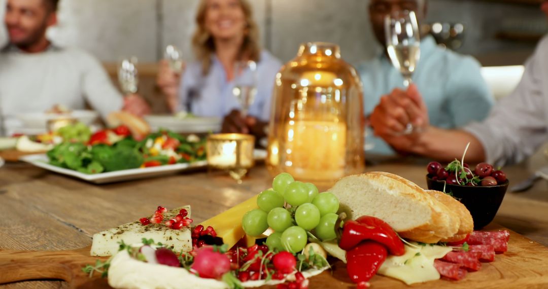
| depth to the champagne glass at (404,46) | 119.5 cm |
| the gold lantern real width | 13.7 cm |
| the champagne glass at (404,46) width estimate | 5.2 cm |
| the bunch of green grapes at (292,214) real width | 10.1 cm |
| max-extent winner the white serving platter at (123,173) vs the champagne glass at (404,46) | The white serving platter |
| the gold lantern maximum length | 21.0 cm |
